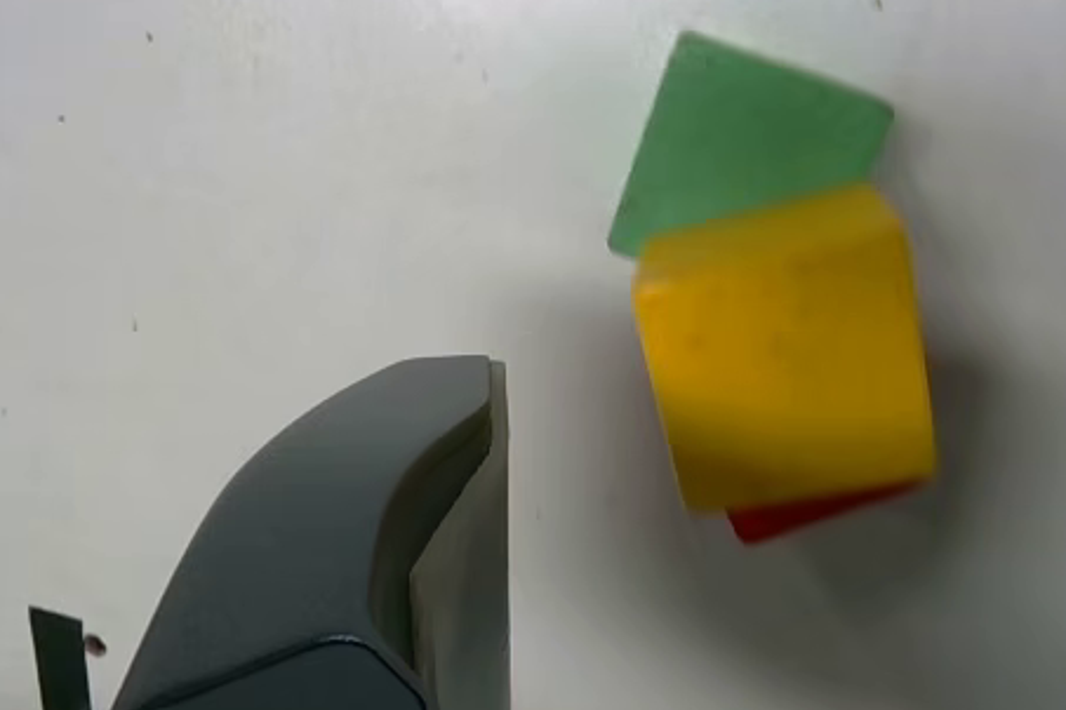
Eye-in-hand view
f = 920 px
[request] Would the yellow cube at column 787, row 377 be too wide for fingers opened to 2.2 centimetres? True or false?
[reply] True
[request] As seen in the frame, should the green cube at column 744, row 130 be carried up or down to reach the yellow cube at column 787, row 377?
[reply] Down
[request] Does the green cube at column 744, row 130 need to be pushed right or left to be horizontally centred in the photo?
[reply] Left
[request] Which horizontal direction should the yellow cube at column 787, row 377 be moved so that it is in the centre of the image, not off to one side?
[reply] Left
